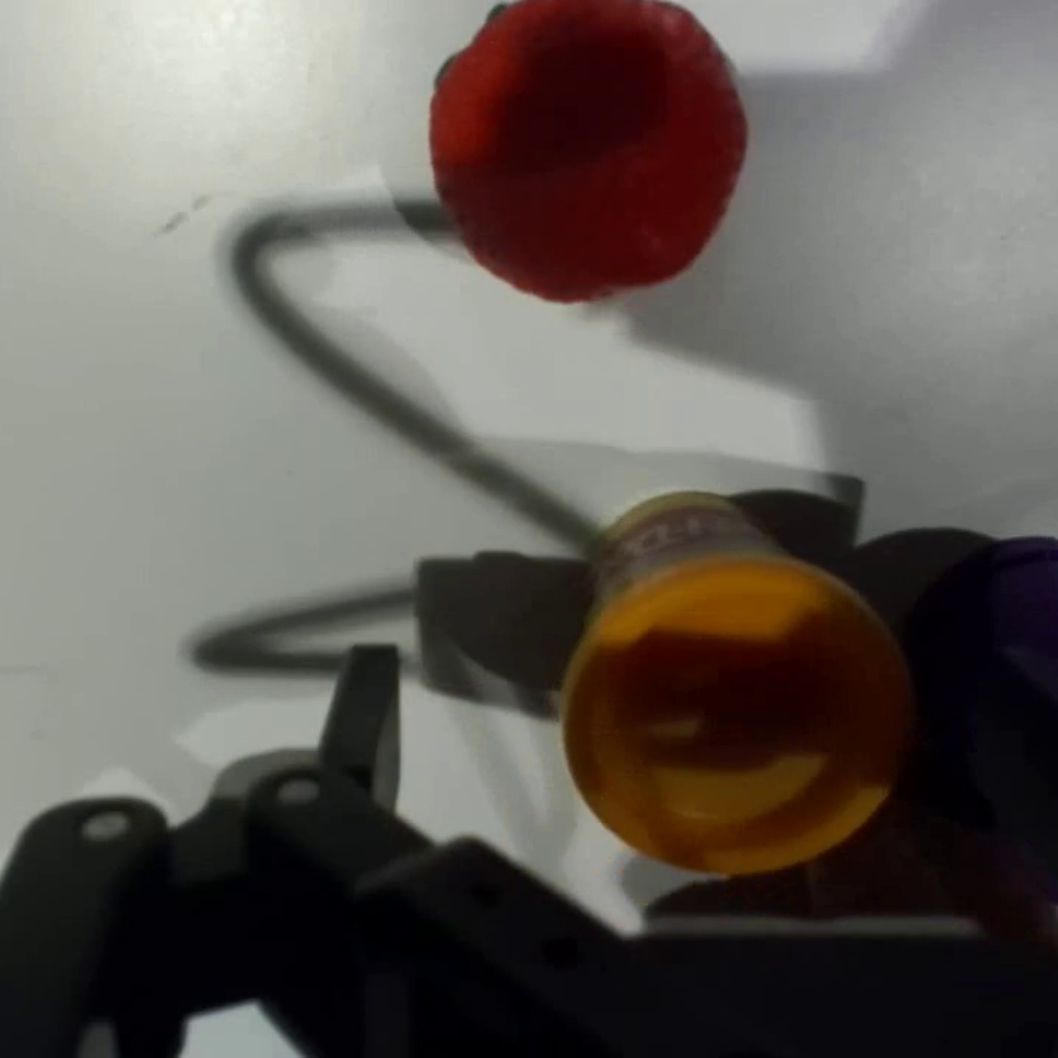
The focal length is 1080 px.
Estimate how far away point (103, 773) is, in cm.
23.2
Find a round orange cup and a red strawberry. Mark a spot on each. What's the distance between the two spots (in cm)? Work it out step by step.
Round orange cup: at (735, 688), depth ~ 16.1 cm
Red strawberry: at (584, 100), depth ~ 14.2 cm
Offset in the image plane ~ 8.4 cm
Depth offset = 16.1 - 14.2 = 1.9 cm
Straight-line distance = sqrt(offset in the image plane**2 + depth offset**2) = sqrt(8.4**2 + 1.9**2) = 8.6 cm
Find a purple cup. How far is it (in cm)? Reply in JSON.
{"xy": [1042, 600], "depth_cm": 18.5}
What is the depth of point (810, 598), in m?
0.154
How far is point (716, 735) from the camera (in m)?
0.164
